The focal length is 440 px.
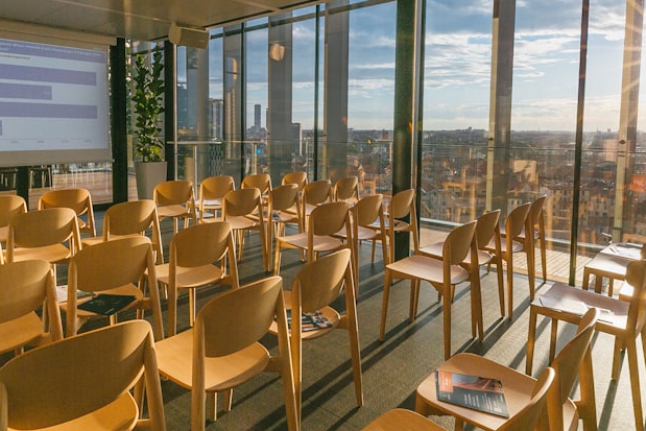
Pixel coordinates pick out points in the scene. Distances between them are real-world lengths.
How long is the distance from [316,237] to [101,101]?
4.97 metres

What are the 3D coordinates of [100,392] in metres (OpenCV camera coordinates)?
(-0.65, 0.51, 1.31)

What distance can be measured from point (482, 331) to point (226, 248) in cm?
184

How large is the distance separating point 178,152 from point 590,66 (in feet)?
20.2

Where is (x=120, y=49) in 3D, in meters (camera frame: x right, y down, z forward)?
(-3.43, -2.81, 6.89)

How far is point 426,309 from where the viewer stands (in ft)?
12.2

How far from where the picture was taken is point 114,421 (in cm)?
149

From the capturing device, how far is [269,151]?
269 inches

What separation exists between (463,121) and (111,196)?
233 inches

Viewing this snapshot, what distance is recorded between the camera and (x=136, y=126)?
7.17m

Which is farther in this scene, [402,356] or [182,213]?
[182,213]

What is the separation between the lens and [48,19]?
5477 millimetres

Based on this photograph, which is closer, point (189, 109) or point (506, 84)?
point (506, 84)

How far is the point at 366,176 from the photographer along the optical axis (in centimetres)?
571

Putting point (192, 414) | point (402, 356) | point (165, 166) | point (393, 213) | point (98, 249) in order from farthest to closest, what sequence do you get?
1. point (165, 166)
2. point (393, 213)
3. point (402, 356)
4. point (98, 249)
5. point (192, 414)

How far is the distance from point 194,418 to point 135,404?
22 centimetres

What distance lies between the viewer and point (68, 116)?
20.8 feet

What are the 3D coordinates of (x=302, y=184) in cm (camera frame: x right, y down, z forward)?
(-27, -41, 534)

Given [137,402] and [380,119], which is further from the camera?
[380,119]

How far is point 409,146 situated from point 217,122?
3.81 m

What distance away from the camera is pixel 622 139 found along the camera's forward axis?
3.92m

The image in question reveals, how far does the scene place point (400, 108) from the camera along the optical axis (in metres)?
4.81

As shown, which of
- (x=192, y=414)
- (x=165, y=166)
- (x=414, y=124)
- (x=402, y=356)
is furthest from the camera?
(x=165, y=166)
